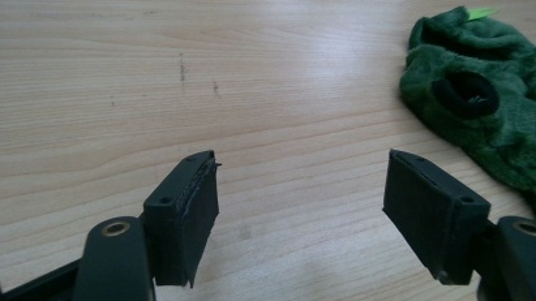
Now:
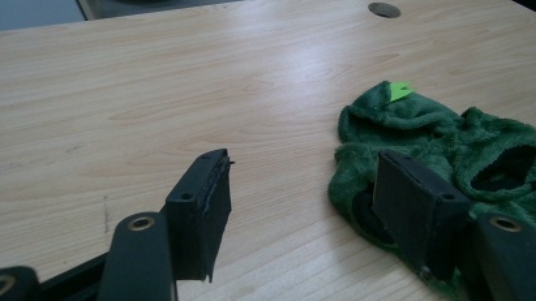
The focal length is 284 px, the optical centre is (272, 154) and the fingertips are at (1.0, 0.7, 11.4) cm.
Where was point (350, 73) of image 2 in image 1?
[421, 2]
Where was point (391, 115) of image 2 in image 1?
[468, 33]
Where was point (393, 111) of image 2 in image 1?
[470, 29]
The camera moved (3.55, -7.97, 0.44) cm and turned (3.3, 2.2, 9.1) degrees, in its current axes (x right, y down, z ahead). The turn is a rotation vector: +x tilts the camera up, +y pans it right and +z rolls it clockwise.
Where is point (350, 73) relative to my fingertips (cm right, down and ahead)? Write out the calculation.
Same point in image 1: (421, 2)
Lens distortion: small
Without the rotation = (421, 2) rotated by (-3.3, -2.2, -9.1) degrees = (380, 5)
Parallax in y = 5 - 73 = -68 px
Pixels from centre = 5 - 154 = -149 px
Depth = (focal length · move down - pixels from centre · move ahead) / parallax = (284 · (-7.97) - (-149) · 0.44) / (-68) = (-2263.48 - (-65.56)) / (-68) = -2197.92 / (-68) = 32.3 cm
Right of the camera = (x - centre x) · depth / focal length = (350 - 272) · 32.3 / 284 = 8.9 cm
Down from the camera = (y - centre y) · depth / focal length = (73 - 154) · 32.3 / 284 = -9.2 cm
From the fingertips = (right, down, depth) - fingertips = (8.9, -9.2, 32.3) - (1.0, 0.7, 11.4) = (7.9, -9.9, 20.9) cm
If I closed now, would that point be between the fingertips? no
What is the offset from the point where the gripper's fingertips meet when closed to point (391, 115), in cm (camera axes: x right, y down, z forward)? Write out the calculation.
Same point in image 1: (468, 33)
Lens distortion: small
Without the rotation = (468, 33) rotated by (-3.3, -2.2, -9.1) degrees = (429, 27)
Parallax in y = 27 - 115 = -88 px
Pixels from centre = 27 - 154 = -127 px
Depth = (focal length · move down - pixels from centre · move ahead) / parallax = (284 · (-7.97) - (-127) · 0.44) / (-88) = (-2263.48 - (-55.88)) / (-88) = -2207.6 / (-88) = 25.1 cm
Right of the camera = (x - centre x) · depth / focal length = (391 - 272) · 25.1 / 284 = 10.5 cm
Down from the camera = (y - centre y) · depth / focal length = (115 - 154) · 25.1 / 284 = -3.4 cm
From the fingertips = (right, down, depth) - fingertips = (10.5, -3.4, 25.1) - (1.0, 0.7, 11.4) = (9.5, -4.1, 13.7) cm
If I closed now, would that point be between the fingertips? no
